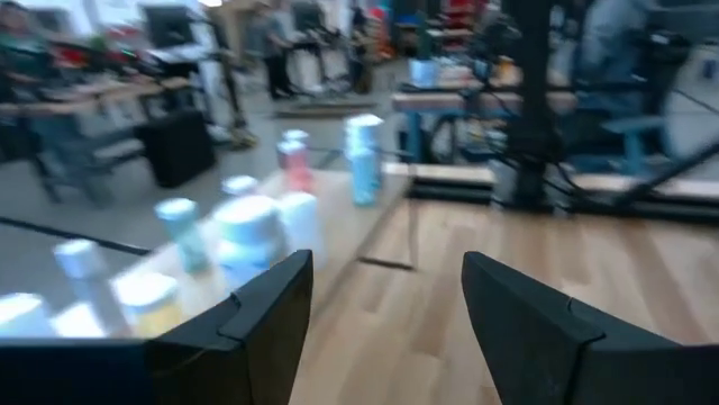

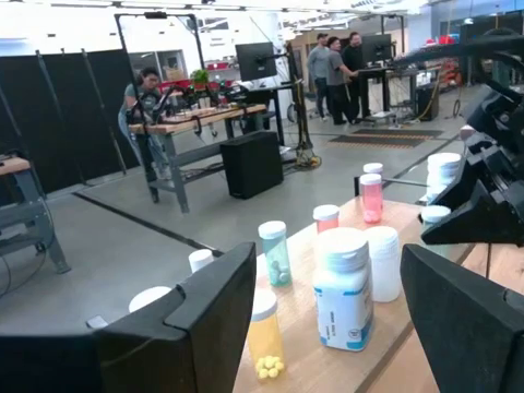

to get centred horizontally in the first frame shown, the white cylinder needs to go right.
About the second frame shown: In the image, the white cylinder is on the right.
